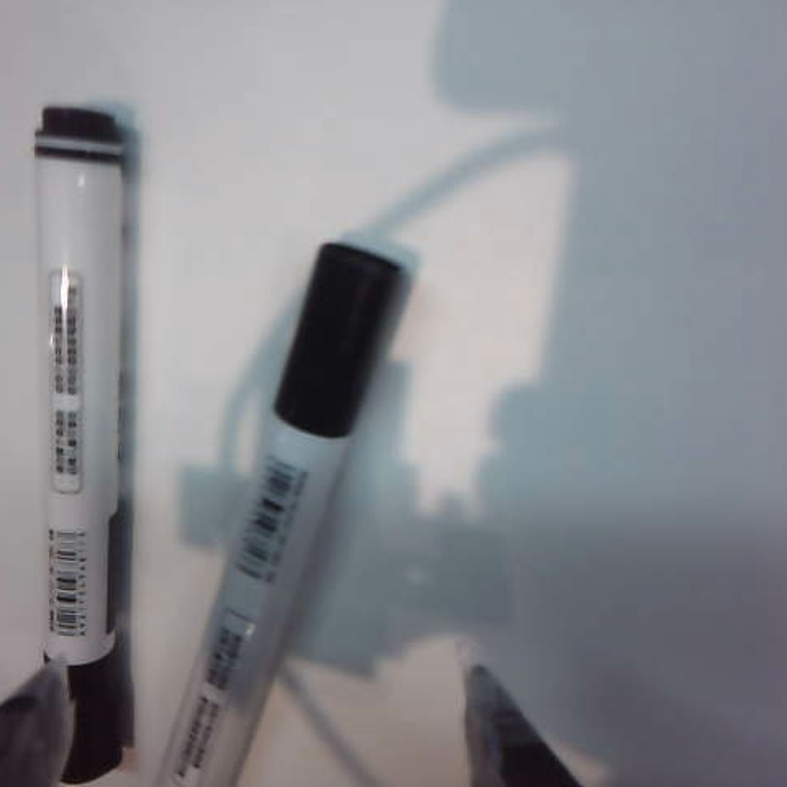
offset fingertips→the marker at (x=353, y=282), gripper frame, all three axes
Right by 1.1 cm / up by 3.4 cm / forward by 4.8 cm

